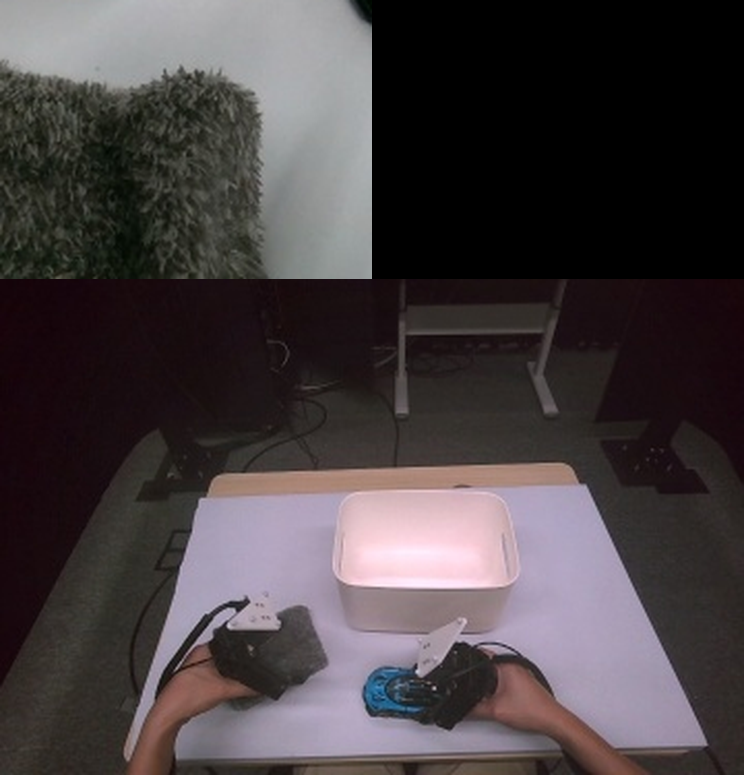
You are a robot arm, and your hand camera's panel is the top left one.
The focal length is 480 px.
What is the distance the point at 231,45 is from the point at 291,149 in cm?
4.5

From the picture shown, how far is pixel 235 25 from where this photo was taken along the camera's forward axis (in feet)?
0.601

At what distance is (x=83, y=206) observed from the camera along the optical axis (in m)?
0.140

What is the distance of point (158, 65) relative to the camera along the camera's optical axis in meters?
0.175

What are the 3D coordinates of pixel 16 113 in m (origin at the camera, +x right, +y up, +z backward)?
(-0.048, 0.007, -0.134)

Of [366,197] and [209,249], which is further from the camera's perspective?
[366,197]

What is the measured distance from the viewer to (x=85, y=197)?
141 millimetres

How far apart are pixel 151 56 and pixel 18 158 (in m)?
0.065

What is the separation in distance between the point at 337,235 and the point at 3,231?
0.101m

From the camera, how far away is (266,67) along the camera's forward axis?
6.98 inches

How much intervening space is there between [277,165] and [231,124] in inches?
1.68

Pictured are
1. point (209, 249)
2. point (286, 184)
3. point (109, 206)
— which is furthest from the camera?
point (286, 184)

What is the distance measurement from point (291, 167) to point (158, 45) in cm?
6.5

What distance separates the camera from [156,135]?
0.123 m

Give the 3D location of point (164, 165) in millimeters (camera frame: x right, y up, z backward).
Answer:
(-5, -6, -119)

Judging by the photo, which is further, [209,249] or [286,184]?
[286,184]

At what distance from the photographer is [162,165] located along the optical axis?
0.119m

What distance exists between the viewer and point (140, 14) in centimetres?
18.2

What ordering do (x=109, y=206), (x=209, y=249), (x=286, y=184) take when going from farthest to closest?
(x=286, y=184) → (x=109, y=206) → (x=209, y=249)

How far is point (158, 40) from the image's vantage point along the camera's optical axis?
17.8 centimetres

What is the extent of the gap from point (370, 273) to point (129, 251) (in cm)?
7.7

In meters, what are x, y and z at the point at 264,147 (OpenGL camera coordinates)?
(0.027, -0.002, -0.166)

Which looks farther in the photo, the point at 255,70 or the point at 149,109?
the point at 255,70
